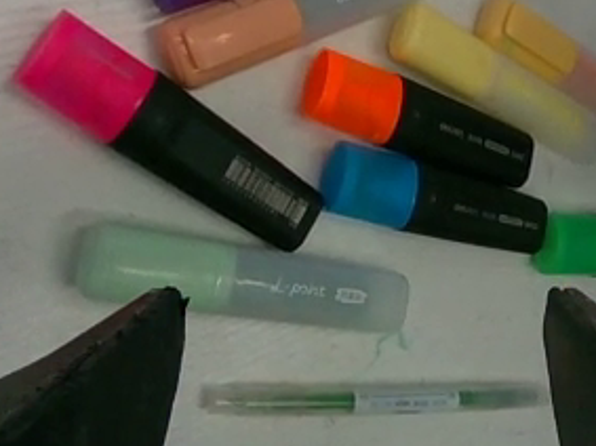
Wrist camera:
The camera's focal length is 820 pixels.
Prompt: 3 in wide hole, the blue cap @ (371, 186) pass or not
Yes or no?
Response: Yes

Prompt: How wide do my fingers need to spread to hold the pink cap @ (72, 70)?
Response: I'd estimate 1.3 in.

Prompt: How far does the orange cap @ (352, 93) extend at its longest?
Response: It comes to about 1.4 in.

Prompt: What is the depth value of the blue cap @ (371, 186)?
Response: Maybe 11.4 in.

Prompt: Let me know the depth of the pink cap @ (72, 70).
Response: The camera is 9.2 in from the pink cap @ (72, 70).

